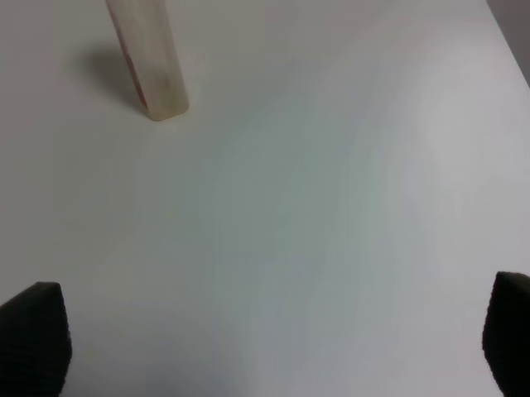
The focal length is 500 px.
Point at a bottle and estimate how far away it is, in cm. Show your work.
Position in the image: (141, 21)
Endpoints: (127, 62), (174, 47)
Span in pixels = sqrt((174 - 127)^2 + (62 - 47)^2) = 49 px
Real span ≈ 4.4 cm
Distance = focal length * real span / span in pixels = 500 * 4.4 / 49 = 44.9 cm
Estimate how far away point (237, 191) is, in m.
0.469
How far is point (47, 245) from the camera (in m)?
0.437
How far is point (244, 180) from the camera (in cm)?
47.7
